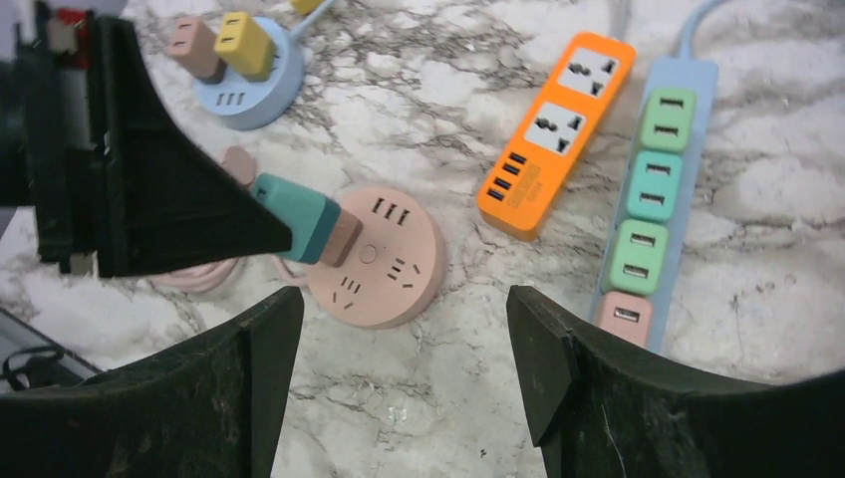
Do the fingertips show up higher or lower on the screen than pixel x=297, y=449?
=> higher
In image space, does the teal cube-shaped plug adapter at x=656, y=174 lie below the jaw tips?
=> no
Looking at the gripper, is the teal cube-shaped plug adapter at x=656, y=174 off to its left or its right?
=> right
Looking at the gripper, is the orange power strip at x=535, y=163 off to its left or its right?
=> right
